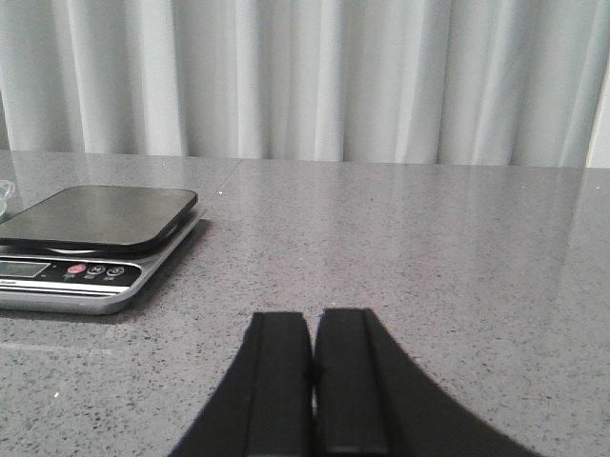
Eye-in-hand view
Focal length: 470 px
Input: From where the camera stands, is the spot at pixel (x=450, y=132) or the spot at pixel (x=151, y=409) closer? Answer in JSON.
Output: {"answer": "spot at pixel (x=151, y=409)"}
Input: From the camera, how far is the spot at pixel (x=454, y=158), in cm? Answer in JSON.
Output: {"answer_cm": 79.9}
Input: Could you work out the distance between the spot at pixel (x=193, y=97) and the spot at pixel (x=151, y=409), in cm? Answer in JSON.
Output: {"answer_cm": 63.2}
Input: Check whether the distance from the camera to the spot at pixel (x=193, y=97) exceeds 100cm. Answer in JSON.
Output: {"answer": false}
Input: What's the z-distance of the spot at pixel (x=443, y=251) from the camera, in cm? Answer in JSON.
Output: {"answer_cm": 44.3}
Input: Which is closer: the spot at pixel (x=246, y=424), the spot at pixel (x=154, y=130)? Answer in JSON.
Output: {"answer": "spot at pixel (x=246, y=424)"}
